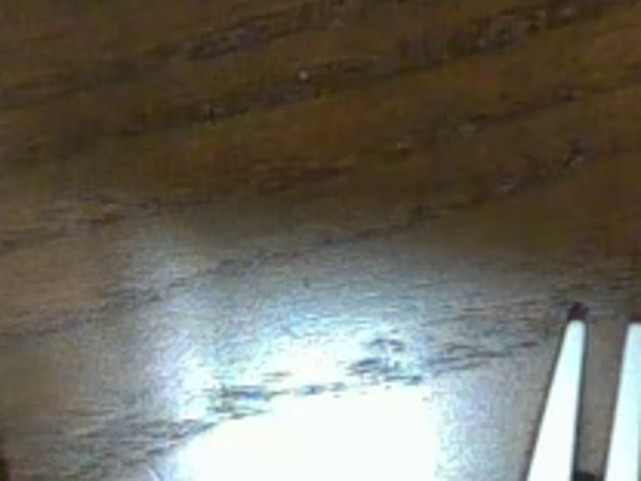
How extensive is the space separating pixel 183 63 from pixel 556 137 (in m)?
0.03

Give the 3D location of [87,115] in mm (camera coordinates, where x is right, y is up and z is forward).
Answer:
(-18, 10, 82)

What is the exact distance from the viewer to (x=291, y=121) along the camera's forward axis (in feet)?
0.26

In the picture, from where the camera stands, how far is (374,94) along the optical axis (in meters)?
0.08

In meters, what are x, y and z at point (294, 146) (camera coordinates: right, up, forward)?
(-0.002, 0.007, 0.080)

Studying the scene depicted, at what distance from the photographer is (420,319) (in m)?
0.08

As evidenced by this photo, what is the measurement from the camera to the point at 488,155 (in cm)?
7.7

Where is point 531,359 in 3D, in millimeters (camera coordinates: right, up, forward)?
(18, -10, 83)

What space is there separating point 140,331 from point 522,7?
0.137 ft

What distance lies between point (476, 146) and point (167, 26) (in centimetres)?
2.5

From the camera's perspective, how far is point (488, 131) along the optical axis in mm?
76

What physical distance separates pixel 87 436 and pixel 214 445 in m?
0.01

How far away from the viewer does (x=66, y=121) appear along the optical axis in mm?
82

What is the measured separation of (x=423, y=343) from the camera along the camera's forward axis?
8.4 centimetres

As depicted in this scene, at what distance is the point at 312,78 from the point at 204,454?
1.42 inches

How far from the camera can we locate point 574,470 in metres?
0.09

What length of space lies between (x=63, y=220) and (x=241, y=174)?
1.5cm

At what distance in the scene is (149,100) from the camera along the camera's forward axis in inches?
3.16
